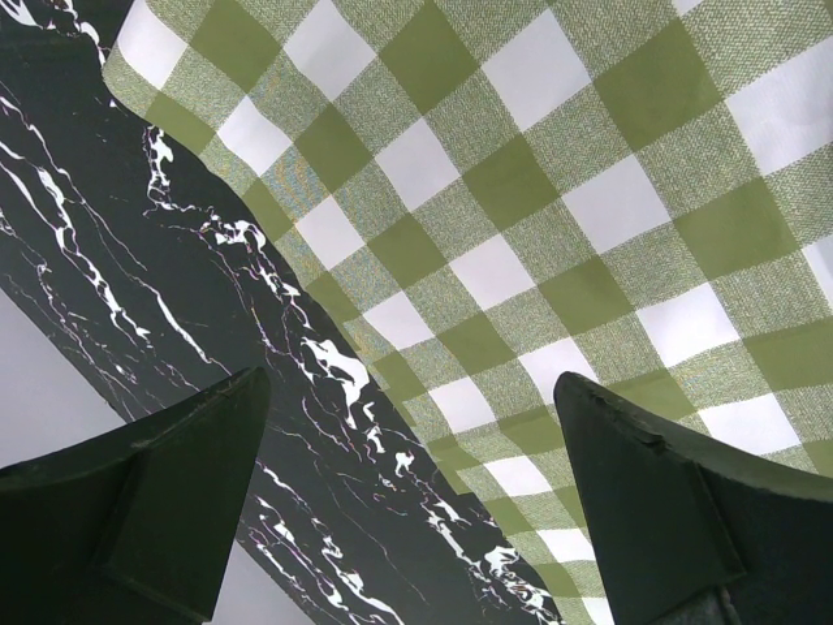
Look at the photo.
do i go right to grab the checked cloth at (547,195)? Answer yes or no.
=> Yes.
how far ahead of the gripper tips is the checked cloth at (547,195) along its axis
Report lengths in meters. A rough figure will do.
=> 0.06
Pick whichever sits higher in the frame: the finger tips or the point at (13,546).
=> The finger tips.
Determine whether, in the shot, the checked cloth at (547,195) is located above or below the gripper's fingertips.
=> Above.
